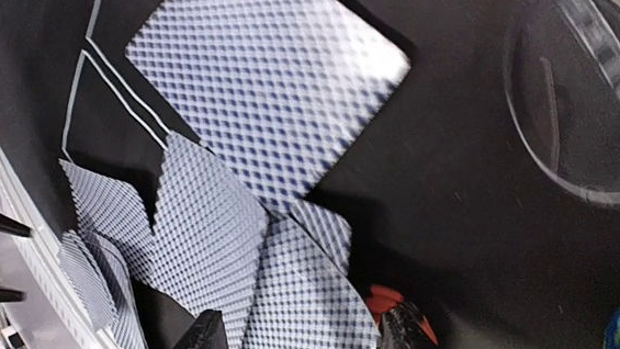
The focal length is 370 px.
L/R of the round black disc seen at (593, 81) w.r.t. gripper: right
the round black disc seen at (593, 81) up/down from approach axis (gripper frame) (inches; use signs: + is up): +2.7
